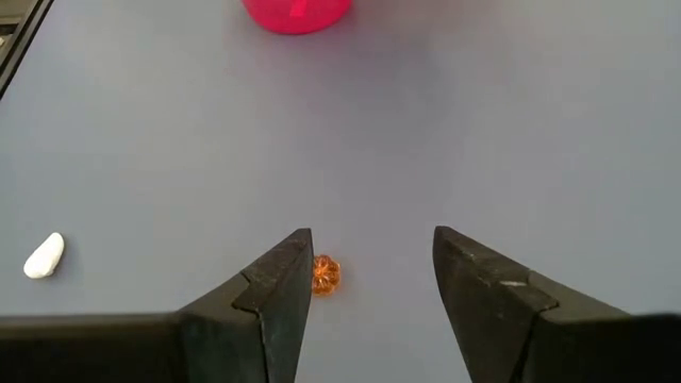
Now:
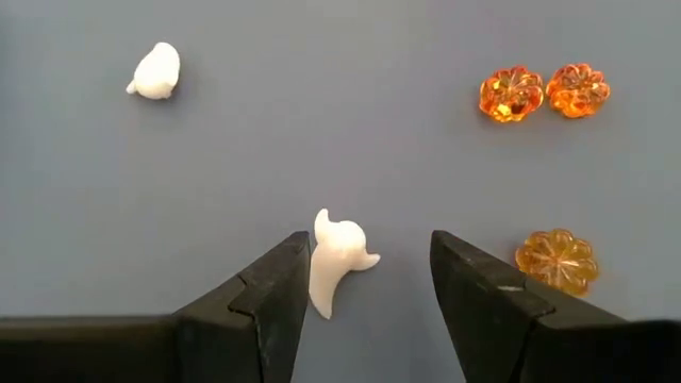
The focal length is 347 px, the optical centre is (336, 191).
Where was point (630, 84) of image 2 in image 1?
[367, 268]
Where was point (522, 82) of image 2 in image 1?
hidden
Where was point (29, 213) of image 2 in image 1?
out of view
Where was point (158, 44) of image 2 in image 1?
[51, 234]
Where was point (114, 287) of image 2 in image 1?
out of view
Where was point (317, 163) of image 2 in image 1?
hidden
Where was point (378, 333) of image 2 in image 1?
out of view
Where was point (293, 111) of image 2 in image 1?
[125, 286]
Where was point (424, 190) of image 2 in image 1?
hidden
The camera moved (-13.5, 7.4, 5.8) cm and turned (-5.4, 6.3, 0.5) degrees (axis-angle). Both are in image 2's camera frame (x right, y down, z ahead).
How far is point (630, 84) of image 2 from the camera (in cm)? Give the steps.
Match in image 1: (367, 268)
Lens distortion: small
With the camera's turn undone = (367, 268) rotated by (5.4, -6.3, -0.5) degrees = (329, 234)
Shift in x = 329 - 630 = -301 px
Pixels from centre = 329 - 336 = -7 px
Depth = (focal length · move right - pixels from centre · move ahead) / shift = (347 · (-13.5) - (-7) · 5.8) / (-301) = (-4684.5 - (-40.6)) / (-301) = -4643.9 / (-301) = 15.4 cm
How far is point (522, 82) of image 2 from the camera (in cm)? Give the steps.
Match in image 1: hidden, so can't triangulate
Depth ≈ 13.7 cm
